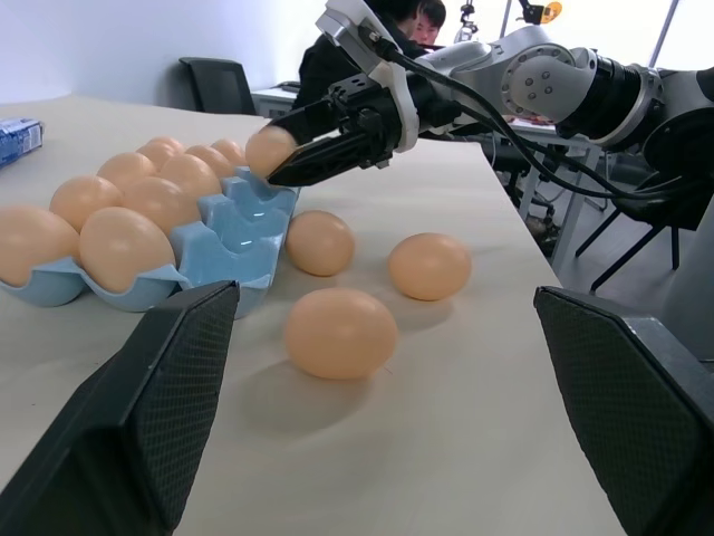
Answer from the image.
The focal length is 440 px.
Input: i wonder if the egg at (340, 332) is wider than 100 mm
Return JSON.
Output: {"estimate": false}
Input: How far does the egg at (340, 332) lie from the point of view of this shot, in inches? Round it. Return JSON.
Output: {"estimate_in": 7}
